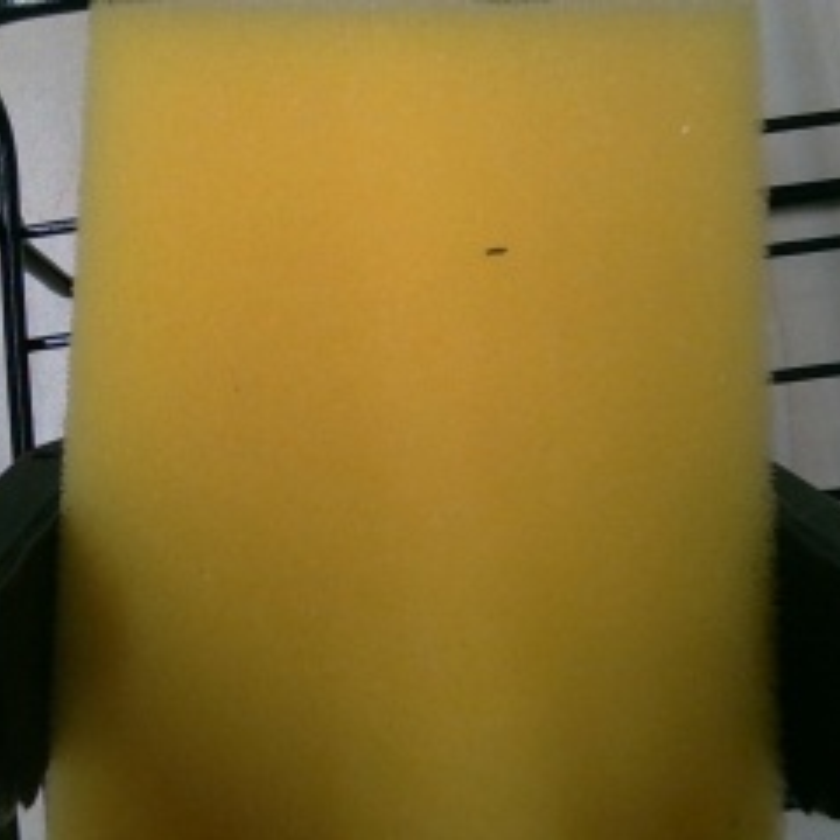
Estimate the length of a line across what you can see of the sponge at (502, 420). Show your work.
True size ≈ 7.0 cm
Edge pixels: (68, 420), (764, 420)
Size in pixels = 764 - 68 = 696 px
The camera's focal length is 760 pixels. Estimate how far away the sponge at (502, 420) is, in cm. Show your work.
Distance from the camera = focal length × true size / size in pixels = 760 × 7.0 / 696 = 7.6 cm
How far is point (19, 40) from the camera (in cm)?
15.3
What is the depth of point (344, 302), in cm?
7.2
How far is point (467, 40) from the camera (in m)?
0.07
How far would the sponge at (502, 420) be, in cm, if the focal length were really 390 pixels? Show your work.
Distance from the camera = focal length × true size / size in pixels = 390 × 7.0 / 696 = 3.9 cm
